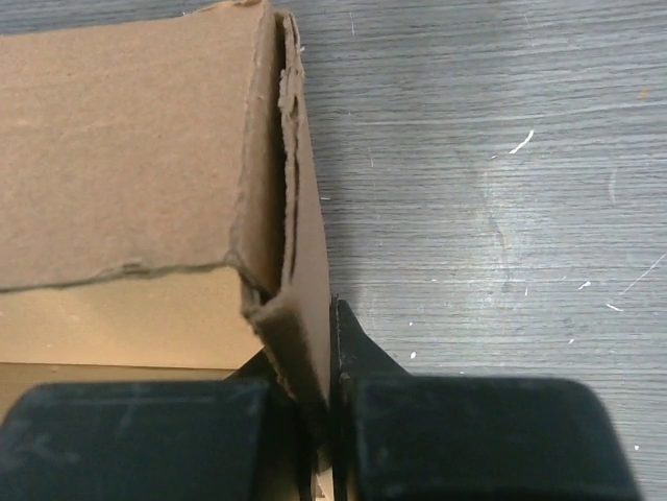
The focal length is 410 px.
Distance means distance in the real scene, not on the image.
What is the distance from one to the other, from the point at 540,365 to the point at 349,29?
7.11 inches

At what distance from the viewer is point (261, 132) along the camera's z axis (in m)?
0.076

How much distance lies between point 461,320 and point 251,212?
16.1 centimetres

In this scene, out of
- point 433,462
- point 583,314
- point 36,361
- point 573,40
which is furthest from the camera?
point 36,361

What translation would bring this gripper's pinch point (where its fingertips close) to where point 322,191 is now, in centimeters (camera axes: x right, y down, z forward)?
(0.0, -4.7, 4.1)

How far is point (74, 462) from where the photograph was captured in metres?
0.031

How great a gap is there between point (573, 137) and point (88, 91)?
0.177m

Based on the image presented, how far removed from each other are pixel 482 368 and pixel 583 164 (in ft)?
0.350

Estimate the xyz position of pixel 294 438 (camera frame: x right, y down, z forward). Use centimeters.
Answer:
(-0.6, 3.1, 6.9)

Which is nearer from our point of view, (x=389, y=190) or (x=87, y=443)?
(x=87, y=443)

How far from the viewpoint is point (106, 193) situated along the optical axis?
68 millimetres

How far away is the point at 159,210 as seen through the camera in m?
0.065

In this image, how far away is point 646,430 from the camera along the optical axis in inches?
8.10

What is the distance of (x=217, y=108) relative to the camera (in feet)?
0.257

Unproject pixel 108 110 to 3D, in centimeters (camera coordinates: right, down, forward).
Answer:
(-4.3, -2.9, 8.0)

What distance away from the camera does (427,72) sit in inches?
6.69

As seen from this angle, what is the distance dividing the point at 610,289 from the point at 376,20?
15.9cm

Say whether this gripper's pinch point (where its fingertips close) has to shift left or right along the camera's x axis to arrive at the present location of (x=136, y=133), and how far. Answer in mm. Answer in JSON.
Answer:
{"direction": "left", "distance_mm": 34}

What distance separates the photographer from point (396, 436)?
3.5cm

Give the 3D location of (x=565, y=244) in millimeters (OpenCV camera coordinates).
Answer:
(108, -5, 184)

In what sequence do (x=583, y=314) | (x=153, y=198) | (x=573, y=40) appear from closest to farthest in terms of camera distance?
(x=153, y=198), (x=573, y=40), (x=583, y=314)

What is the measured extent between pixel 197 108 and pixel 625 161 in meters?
0.177

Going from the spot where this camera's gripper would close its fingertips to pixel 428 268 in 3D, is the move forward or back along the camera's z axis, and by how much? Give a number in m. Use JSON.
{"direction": "forward", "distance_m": 0.046}

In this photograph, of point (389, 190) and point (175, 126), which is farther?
point (389, 190)

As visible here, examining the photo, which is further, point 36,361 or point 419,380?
point 36,361

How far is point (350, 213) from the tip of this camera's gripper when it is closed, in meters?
0.058

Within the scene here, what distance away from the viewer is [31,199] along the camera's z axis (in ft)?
0.225
